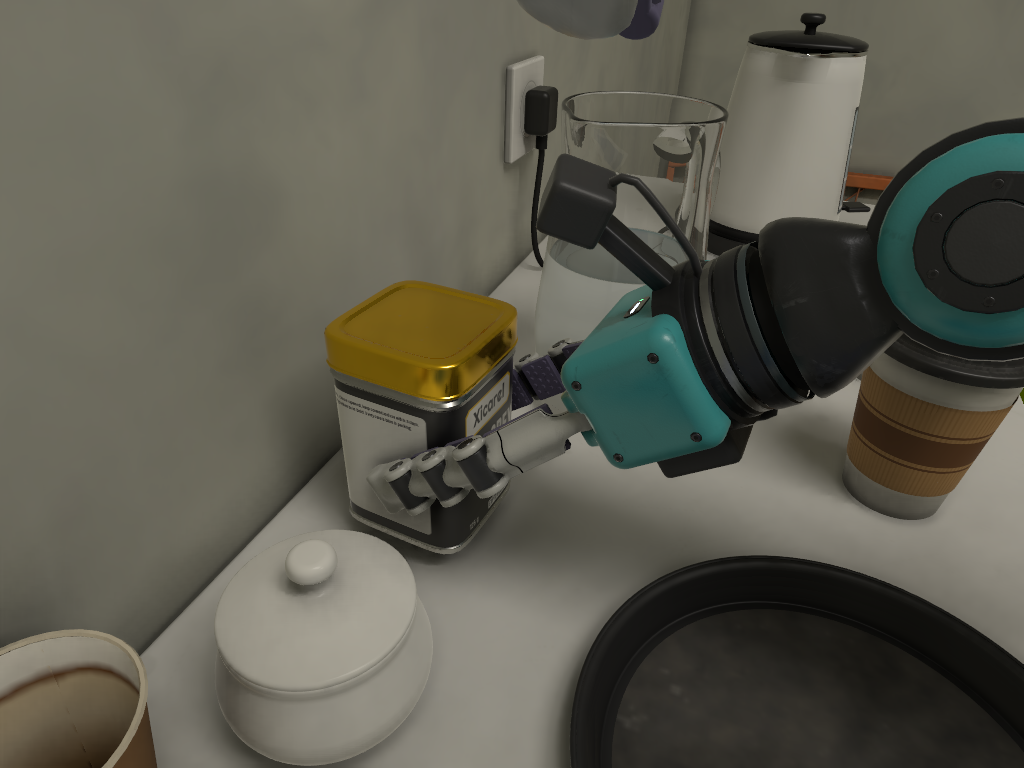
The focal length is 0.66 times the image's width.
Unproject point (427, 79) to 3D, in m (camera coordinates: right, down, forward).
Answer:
(-0.058, -0.210, 0.472)

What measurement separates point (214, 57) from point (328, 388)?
8.02 inches

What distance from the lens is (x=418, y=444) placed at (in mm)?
327

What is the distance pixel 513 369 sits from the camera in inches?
14.97

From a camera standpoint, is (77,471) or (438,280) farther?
(438,280)

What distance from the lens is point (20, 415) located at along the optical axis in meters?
0.247

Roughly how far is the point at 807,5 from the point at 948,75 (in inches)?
12.54

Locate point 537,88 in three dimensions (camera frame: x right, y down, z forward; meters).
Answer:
(0.023, -0.272, 0.630)

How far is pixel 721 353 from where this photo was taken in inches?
9.50

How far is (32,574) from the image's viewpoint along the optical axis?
10.49 inches

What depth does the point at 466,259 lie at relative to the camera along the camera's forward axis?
23.92 inches

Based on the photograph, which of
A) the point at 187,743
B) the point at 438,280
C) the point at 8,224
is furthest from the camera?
the point at 438,280

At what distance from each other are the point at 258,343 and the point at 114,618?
14.6 cm

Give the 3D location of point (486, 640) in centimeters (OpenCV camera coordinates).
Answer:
(-1.3, 12.7, 34.0)

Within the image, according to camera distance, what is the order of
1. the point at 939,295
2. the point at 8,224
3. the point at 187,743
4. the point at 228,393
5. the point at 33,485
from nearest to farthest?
the point at 939,295 < the point at 8,224 < the point at 33,485 < the point at 187,743 < the point at 228,393

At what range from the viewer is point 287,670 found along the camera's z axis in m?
0.245

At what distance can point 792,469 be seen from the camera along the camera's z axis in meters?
0.460

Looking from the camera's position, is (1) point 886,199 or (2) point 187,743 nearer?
(1) point 886,199

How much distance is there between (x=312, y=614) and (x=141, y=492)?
0.112m

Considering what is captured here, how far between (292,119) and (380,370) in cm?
14.4

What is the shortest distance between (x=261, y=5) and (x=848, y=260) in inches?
10.88

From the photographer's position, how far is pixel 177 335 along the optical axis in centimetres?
30.9

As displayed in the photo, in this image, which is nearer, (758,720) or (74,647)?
(74,647)
